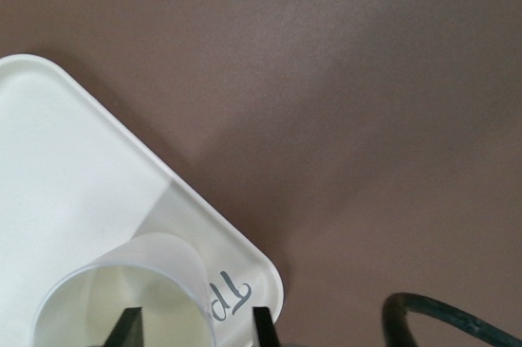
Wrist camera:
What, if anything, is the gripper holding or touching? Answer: The gripper tips appear to be on either side of the white cup's wall, but it is unclear whether they are touching it.
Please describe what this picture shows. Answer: A white cup stands on a white tray with grey lettering, which rests on a plain brown surface, with dark gripper tips at the lower edge and a dark curved object at the lower right.
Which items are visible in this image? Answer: White cup, white tray, brown surface, dark curved object, gripper tips
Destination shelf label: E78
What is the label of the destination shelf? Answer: E78
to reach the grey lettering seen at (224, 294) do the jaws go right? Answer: Yes
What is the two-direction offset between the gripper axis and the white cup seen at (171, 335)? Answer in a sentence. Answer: You'd go 1.7cm left and 2.9cm down.
